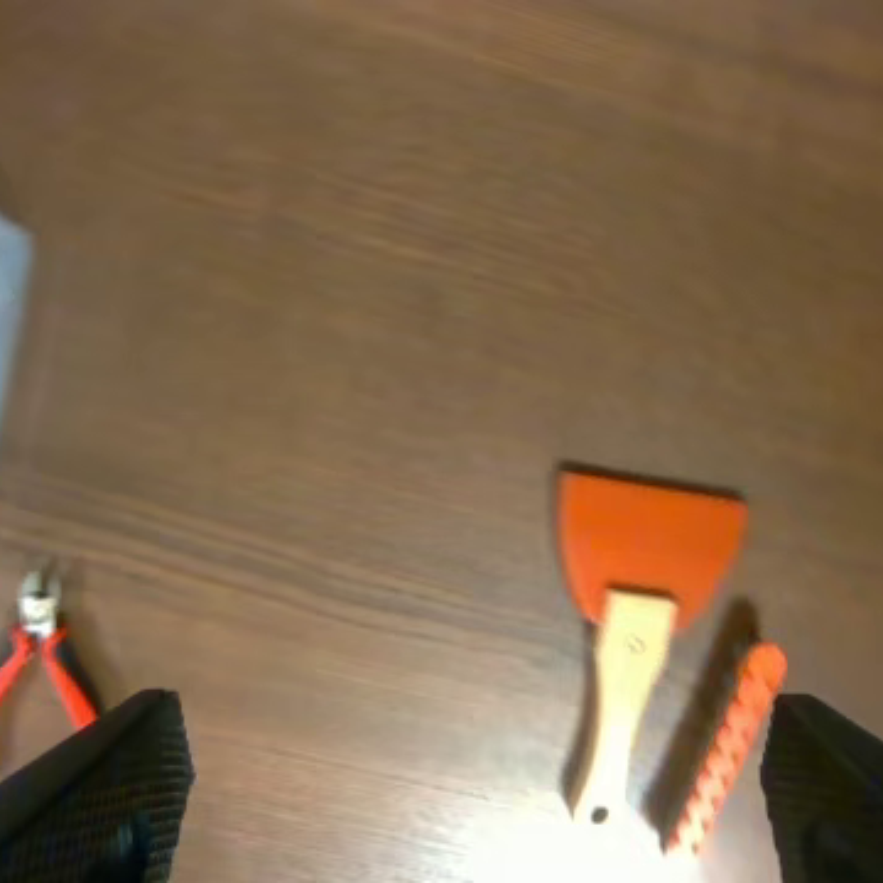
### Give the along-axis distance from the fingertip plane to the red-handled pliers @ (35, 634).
Roughly 0.219 meters.

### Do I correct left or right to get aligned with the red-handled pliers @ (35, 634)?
It's left for the red-handled pliers @ (35, 634).

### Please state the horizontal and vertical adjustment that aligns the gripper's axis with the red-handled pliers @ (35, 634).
You'd move 0.199 meters left and 0.161 meters down.

